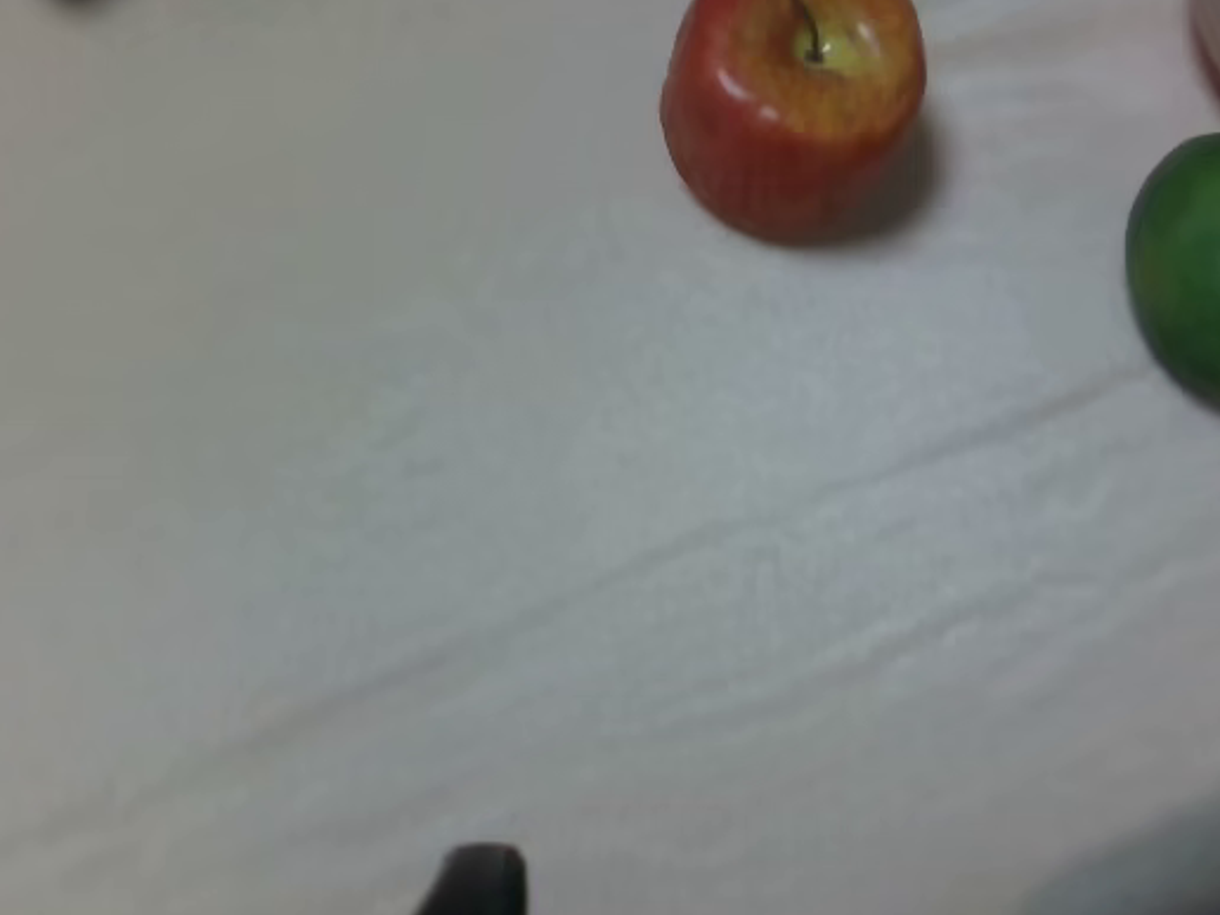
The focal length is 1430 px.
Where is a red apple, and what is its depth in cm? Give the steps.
Position in the image: (793, 83)
Edge pixels: (678, 26), (898, 146)
Span in the image = √((898 − 678)² + (146 − 26)²) = 251 px
True span ≈ 6.9 cm
Distance = focal length × true span ÷ span in the image = 1430 × 6.9 ÷ 251 = 39.3 cm
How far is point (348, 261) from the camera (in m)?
0.420
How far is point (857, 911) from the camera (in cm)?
38.6
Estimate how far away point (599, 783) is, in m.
0.390
